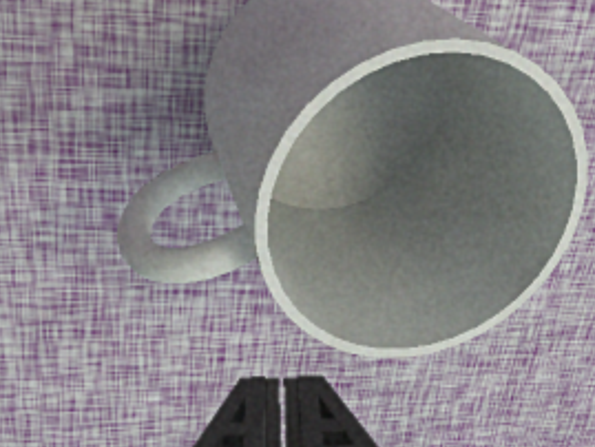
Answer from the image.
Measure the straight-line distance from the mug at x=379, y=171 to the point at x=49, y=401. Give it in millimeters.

Roughly 159 millimeters.

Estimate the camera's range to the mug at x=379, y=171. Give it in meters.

Close to 0.308 meters.

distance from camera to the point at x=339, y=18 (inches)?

Looks like 8.7 inches.

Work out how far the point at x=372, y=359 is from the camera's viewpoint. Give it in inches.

It's roughly 13.9 inches from the lens.

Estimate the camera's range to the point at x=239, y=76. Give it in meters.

The camera is 0.241 meters from the point at x=239, y=76.

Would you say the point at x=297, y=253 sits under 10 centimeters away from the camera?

no

